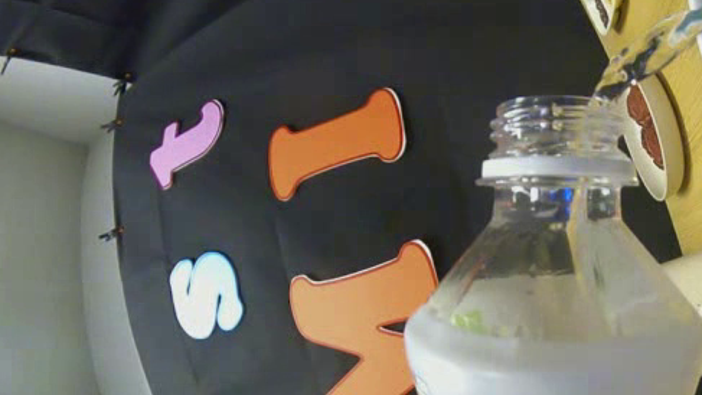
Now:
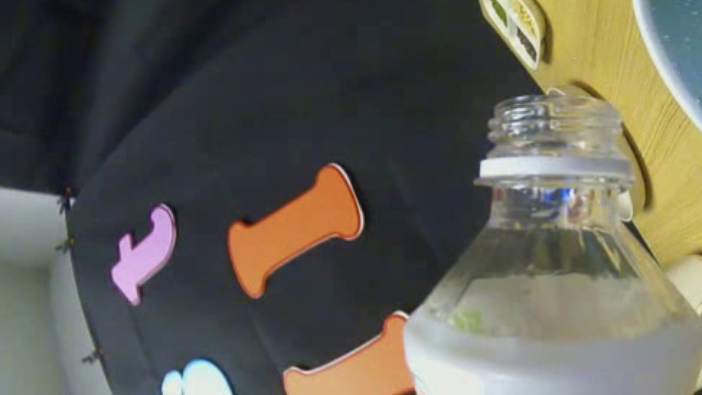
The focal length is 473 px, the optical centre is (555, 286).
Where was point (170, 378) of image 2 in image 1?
[181, 266]
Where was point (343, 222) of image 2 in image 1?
[385, 144]
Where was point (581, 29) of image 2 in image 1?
[656, 4]
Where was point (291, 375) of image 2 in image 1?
[299, 283]
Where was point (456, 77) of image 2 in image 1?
[524, 29]
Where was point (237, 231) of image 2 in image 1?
[280, 136]
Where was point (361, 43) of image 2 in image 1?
out of view
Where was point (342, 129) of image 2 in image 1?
[404, 57]
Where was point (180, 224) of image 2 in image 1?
[228, 120]
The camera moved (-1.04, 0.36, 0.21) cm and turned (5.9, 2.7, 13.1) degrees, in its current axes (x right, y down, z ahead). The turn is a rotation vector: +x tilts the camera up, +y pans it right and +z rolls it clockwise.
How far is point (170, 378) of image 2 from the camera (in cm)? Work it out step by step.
In image 1: (181, 266)
Lens distortion: too large to triangulate
Depth by eye ≈ 76.4 cm
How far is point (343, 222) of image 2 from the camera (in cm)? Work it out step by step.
In image 1: (385, 144)
Lens distortion: too large to triangulate
Depth by eye ≈ 71.6 cm
